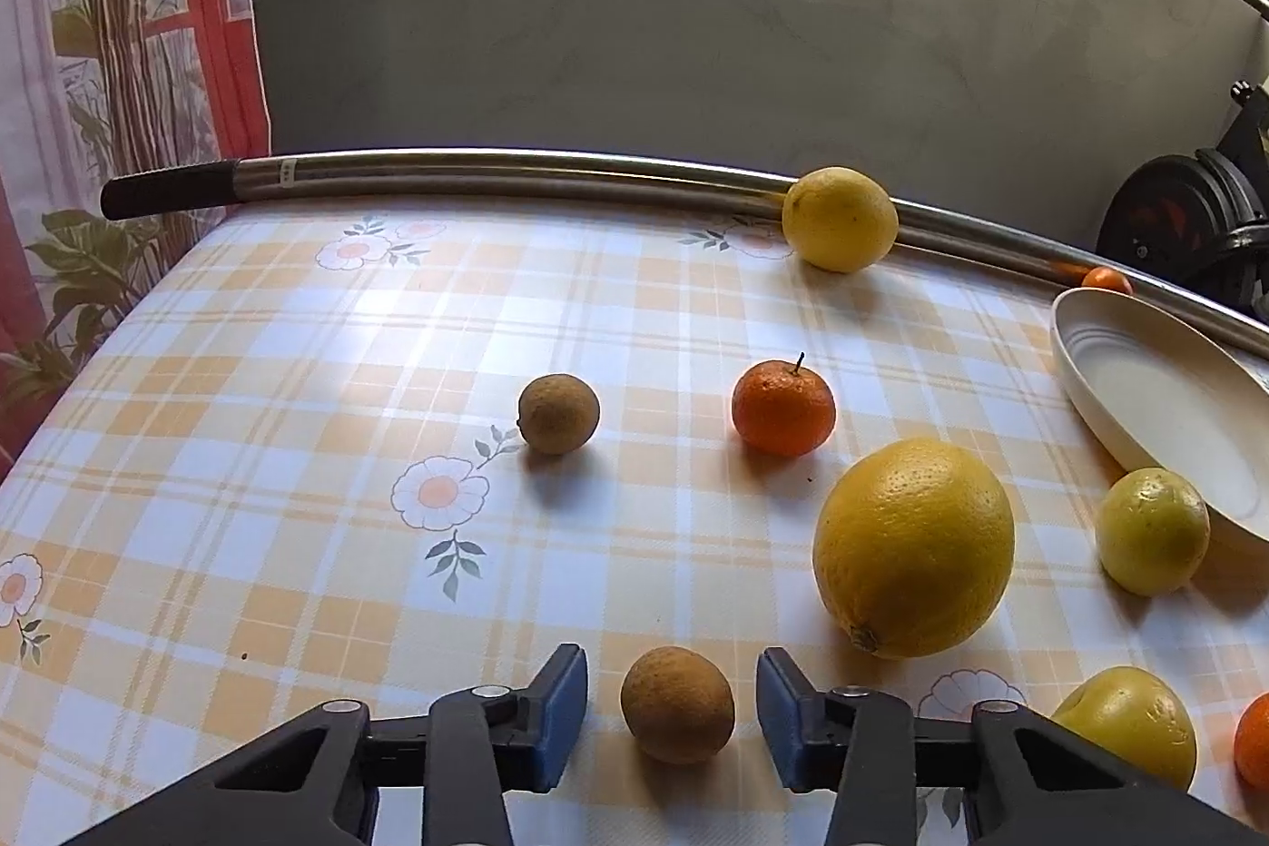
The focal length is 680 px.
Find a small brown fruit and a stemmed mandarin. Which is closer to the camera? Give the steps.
Small brown fruit: at (679, 705), depth: about 14.7 cm
Stemmed mandarin: at (781, 406), depth: about 21.7 cm
Compare the depths: 14.7 < 21.7
Closer: small brown fruit
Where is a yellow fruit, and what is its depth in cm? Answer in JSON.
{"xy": [1134, 716], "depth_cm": 13.0}
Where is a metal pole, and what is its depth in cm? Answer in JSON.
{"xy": [498, 162], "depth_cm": 34.2}
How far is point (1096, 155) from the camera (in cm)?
114.6
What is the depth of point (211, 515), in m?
0.186
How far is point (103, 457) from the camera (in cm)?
19.4
